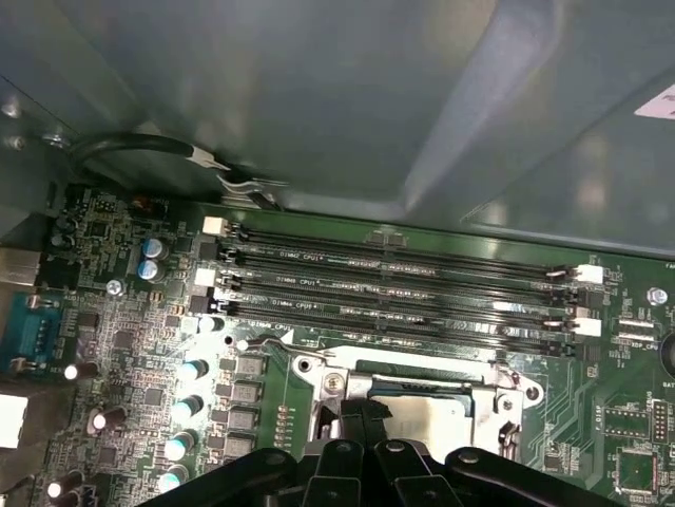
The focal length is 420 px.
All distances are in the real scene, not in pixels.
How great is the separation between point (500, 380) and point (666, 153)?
0.346 ft

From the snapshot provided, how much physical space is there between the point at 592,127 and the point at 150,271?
15.4 cm

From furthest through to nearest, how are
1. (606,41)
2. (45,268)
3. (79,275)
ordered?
1. (79,275)
2. (45,268)
3. (606,41)

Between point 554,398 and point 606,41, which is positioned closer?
point 606,41

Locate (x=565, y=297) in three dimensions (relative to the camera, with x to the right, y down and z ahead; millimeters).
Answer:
(92, 16, 166)

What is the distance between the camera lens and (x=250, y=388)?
162 millimetres

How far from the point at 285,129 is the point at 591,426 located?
168 mm

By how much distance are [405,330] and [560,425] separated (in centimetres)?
7.5

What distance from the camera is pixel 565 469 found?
6.60 inches

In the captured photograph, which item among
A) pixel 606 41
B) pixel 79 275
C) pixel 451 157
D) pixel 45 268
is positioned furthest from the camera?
pixel 79 275

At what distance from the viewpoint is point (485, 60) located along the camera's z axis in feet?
0.25

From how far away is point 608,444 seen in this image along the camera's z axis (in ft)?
0.56

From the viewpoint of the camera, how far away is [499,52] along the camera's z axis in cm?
7.2

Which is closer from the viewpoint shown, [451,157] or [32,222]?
[451,157]

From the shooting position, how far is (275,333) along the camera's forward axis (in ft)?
0.56

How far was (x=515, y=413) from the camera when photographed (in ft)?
0.54

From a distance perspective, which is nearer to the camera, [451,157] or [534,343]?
[451,157]

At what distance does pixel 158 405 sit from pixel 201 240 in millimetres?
68

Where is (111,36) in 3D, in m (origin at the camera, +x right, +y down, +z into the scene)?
(-0.045, -0.044, 0.083)

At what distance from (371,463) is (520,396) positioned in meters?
0.08

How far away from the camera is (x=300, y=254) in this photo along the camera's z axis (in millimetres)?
176

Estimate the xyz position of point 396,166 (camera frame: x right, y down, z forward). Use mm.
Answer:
(19, -28, 130)

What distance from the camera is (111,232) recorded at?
0.18 m
